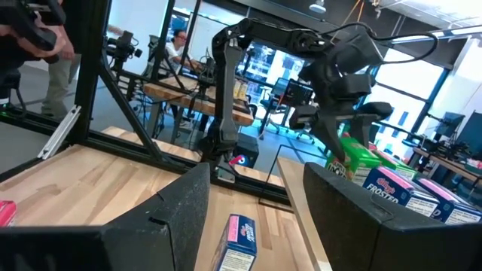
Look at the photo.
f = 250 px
Prompt: If a crop mistakenly cut the blue cereal box near (385, 183) out of the photo, which half was kept, left or right?
Response: left

Prompt: In a selfie-style mirrored version of this photo, is the blue cereal box near (385, 183) on the left side?
Response: yes

Prompt: To move the green box near (362, 161) off the picture by the shortest route, should it be slid left or right?
Response: right

